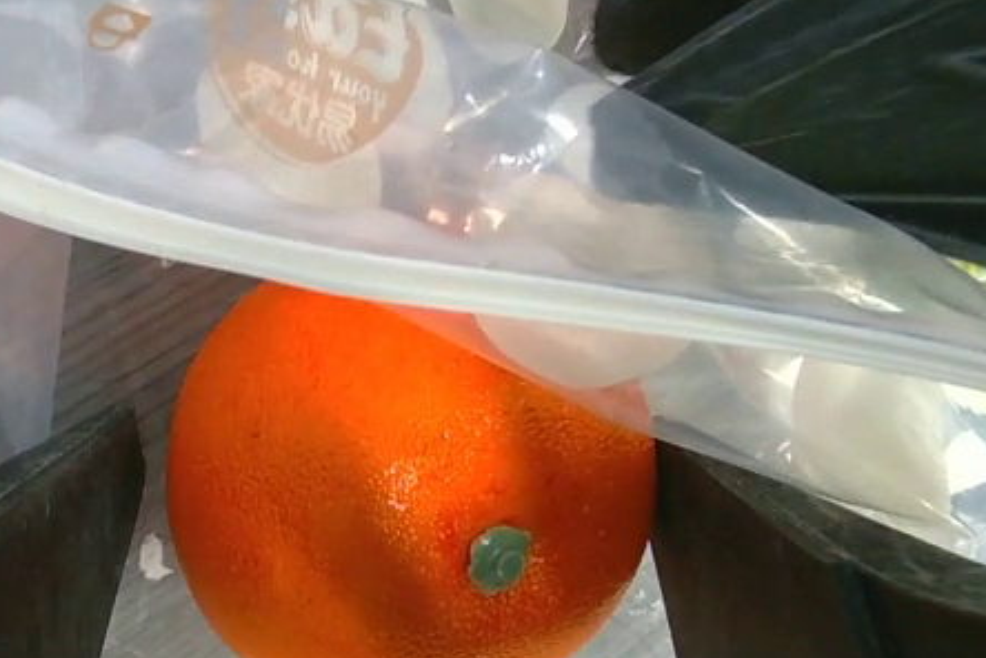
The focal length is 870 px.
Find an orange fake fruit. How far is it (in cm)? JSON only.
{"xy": [407, 530], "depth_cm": 10.8}
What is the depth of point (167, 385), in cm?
15.3
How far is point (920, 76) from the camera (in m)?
0.080
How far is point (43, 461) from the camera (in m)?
0.117
